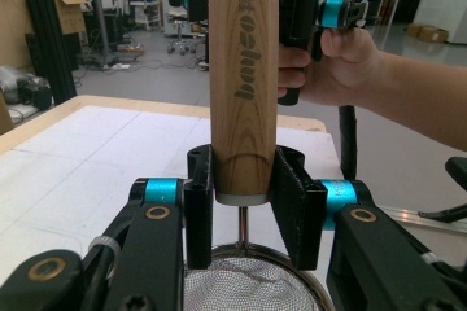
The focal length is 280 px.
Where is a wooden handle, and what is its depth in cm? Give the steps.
Location: (243, 18)
Edges: (210, 103), (275, 103)
Size in pixels = 275 - 210 = 65 px
True size ~ 2.2 cm
Distance = focal length * true size / size in pixels = 280 * 2.2 / 65 = 9.5 cm
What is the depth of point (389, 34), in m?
4.81
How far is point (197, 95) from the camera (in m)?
2.64
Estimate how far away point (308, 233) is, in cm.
7.9
